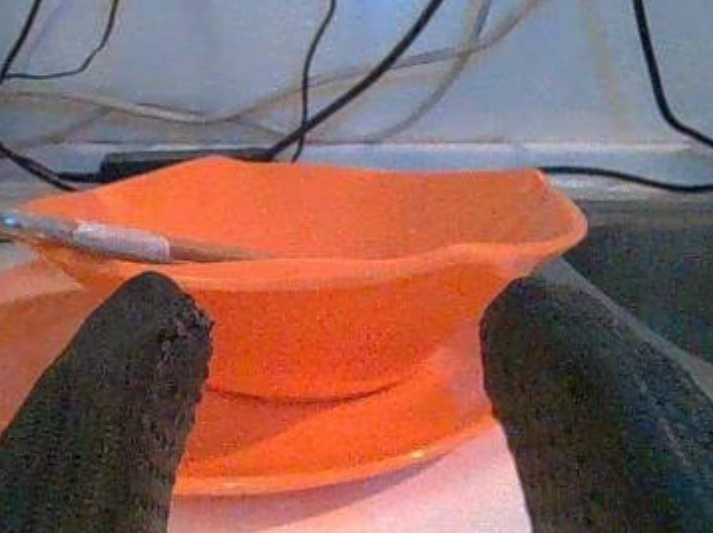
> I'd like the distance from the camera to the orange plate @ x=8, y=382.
approximately 0.245 meters
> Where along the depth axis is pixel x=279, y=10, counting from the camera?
approximately 0.613 meters
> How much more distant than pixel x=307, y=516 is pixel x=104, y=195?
approximately 0.111 meters
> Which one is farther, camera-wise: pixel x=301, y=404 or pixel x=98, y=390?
pixel x=301, y=404
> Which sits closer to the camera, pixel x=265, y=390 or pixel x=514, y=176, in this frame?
pixel x=265, y=390
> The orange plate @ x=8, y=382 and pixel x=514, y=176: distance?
approximately 0.200 meters
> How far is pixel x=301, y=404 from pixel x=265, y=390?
approximately 0.014 meters
